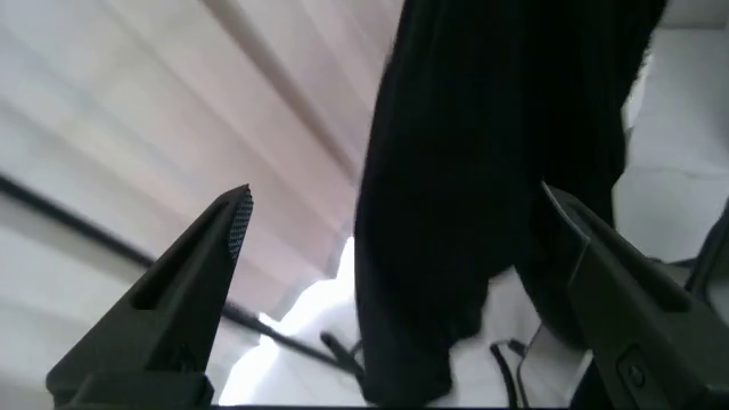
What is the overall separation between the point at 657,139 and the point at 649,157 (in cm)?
7.2

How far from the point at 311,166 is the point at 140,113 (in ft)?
1.584

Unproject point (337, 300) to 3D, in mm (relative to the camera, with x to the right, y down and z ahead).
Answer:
(-82, 312, 1256)

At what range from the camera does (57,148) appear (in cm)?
73.2

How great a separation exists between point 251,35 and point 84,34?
34.1 cm

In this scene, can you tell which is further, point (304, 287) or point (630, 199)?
point (304, 287)

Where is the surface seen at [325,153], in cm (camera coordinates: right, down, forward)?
(-11.6, -17.2, 116.8)

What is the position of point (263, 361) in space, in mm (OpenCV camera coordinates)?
(-328, 513, 1232)

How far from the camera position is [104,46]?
71.2cm

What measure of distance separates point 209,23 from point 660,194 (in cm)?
123.0

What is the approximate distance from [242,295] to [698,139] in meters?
1.418

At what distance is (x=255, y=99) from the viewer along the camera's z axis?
962 millimetres

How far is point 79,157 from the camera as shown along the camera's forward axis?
0.763 metres

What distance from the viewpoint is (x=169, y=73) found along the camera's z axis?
0.807m

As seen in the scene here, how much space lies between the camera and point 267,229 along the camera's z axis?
111.3cm

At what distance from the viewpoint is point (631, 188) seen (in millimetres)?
1046

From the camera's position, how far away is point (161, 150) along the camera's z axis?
0.861 m

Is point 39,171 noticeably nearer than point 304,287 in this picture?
Yes

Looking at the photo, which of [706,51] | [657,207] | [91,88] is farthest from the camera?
[706,51]

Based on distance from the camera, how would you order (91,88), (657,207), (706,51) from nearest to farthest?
(91,88)
(657,207)
(706,51)

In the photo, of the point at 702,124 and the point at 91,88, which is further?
the point at 702,124

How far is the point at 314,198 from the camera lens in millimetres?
1198

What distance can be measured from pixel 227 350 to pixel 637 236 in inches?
49.09
